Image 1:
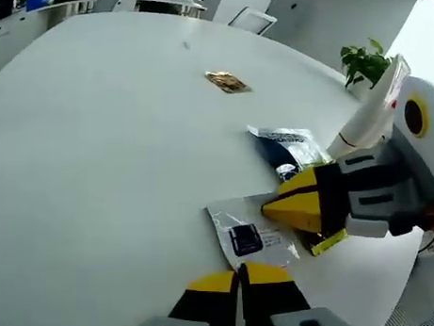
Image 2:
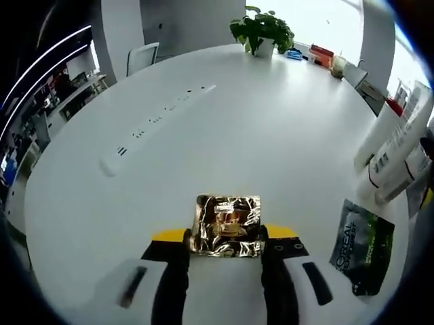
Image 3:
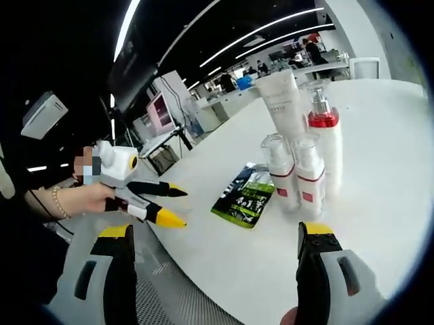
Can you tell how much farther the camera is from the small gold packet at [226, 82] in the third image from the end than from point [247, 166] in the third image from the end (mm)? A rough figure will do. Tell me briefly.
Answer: Close to 120 mm.
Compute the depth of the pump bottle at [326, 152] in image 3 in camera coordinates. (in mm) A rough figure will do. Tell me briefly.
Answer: Maybe 133 mm.
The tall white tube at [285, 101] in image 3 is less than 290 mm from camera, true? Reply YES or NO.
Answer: YES.
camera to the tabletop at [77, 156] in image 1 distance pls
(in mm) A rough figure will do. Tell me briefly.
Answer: The depth is 140 mm.
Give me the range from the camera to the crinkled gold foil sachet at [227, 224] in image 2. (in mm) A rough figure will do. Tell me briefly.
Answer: The depth is 122 mm.
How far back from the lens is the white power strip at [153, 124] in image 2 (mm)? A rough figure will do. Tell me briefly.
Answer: It's about 230 mm away.
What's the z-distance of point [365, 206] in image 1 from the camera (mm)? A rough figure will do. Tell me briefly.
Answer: It's about 102 mm away.
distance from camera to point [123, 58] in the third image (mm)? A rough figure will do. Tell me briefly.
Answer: It's roughly 567 mm from the lens.
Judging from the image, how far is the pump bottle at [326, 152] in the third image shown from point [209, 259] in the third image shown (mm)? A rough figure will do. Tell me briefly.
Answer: ~229 mm
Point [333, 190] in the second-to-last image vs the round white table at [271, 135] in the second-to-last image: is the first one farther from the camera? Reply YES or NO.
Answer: NO.
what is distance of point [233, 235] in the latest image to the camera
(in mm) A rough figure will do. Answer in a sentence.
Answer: The camera is 215 mm from point [233, 235] in the latest image.
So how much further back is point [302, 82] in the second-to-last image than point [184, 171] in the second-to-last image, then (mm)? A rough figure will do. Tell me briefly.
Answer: 200 mm, approximately.
